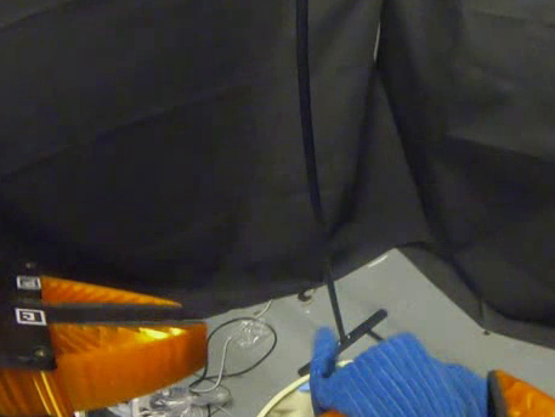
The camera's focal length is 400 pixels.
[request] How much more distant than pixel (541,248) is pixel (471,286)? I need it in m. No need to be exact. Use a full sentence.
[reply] The range offset of pixel (471,286) beyond pixel (541,248) is 0.26 meters.
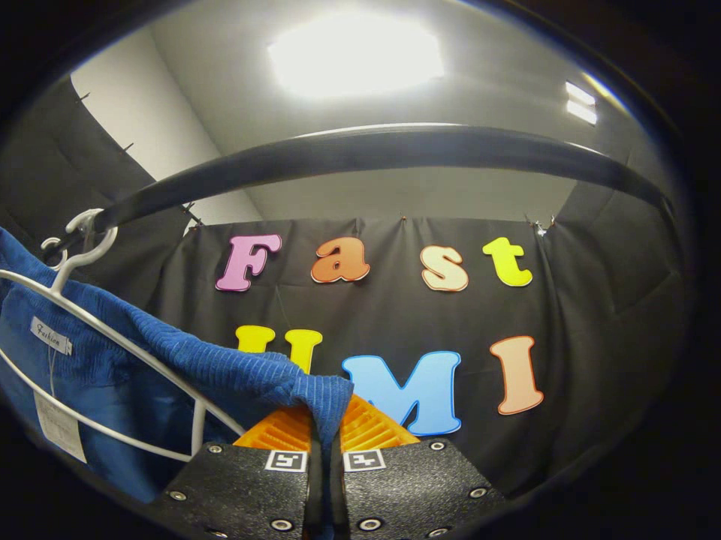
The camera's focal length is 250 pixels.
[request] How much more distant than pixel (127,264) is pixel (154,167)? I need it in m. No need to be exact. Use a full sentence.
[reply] The range offset of pixel (154,167) beyond pixel (127,264) is 0.50 meters.
